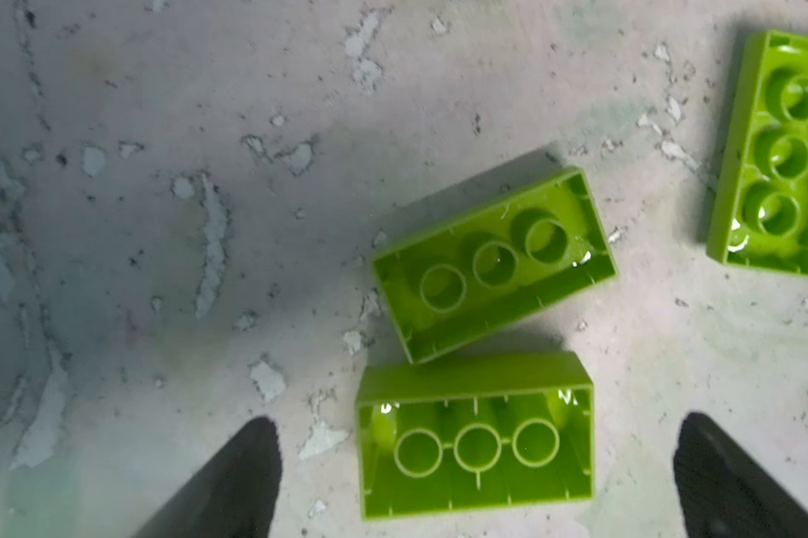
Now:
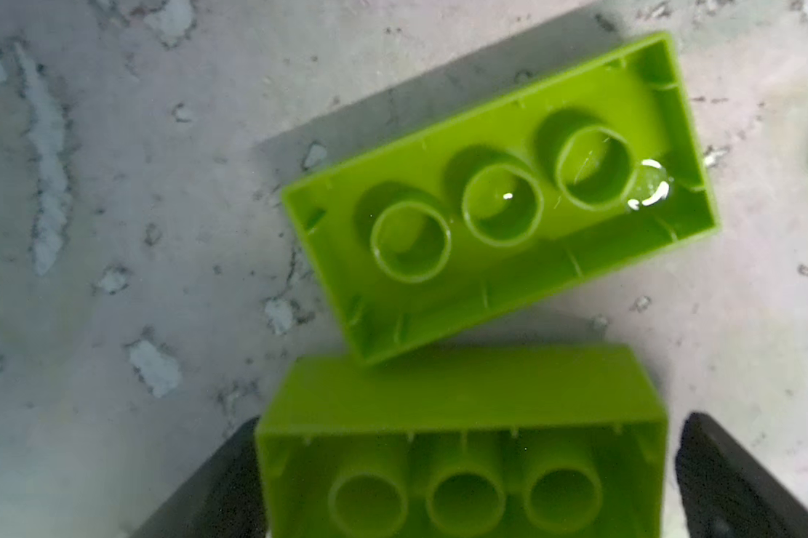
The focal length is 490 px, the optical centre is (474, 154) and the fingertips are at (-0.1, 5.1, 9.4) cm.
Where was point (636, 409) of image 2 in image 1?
[578, 382]
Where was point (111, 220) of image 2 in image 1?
[249, 281]
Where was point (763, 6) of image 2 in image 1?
[639, 147]
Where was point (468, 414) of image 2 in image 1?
[478, 389]
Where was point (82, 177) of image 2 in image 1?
[233, 254]
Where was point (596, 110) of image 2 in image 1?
[547, 209]
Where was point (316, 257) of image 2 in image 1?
[386, 299]
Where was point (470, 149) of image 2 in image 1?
[476, 233]
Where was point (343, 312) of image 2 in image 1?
[402, 332]
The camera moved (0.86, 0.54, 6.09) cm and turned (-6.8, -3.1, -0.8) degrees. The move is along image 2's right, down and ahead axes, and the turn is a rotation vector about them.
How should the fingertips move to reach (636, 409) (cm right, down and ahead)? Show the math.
Same point in image 1: (578, 382)
Lens distortion: small, but non-square pixels can throw off triangulation
Depth by eye ~ 7.9 cm
Right of the camera ~ 2.6 cm
Down from the camera ~ 3.8 cm
Offset = (right, down, depth) - fingertips = (2.6, 3.8, 7.9) - (-0.1, 5.1, 9.4) = (2.7, -1.3, -1.5) cm
Would the fingertips close on that exact spot? no
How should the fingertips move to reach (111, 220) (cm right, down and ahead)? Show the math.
Same point in image 1: (249, 281)
Lens distortion: small
Corrected for the turn = (249, 281) rotated by (6.8, 3.1, 0.8) degrees = (284, 216)
Parallax in x = 284 - 111 = 173 px
Pixels from centre = 284 - 474 = -190 px
Depth = (focal length * move right - pixels from centre * move ahead) / parallax = (490 * 0.86 - (-190) * 6.09) / 173 = (421.4 - (-1157.1)) / 173 = 1578.5 / 173 = 9.1 cm
Right of the camera = (x - centre x) * depth / focal length = (111 - 474) * 9.1 / 490 = -6.7 cm
Down from the camera = (y - centre y) * depth / focal length = (220 - 154) * 9.1 / 490 = 1.2 cm
Offset = (right, down, depth) - fingertips = (-6.7, 1.2, 9.1) - (-0.1, 5.1, 9.4) = (-6.6, -3.9, -0.3) cm
Would the fingertips close on that exact spot? no
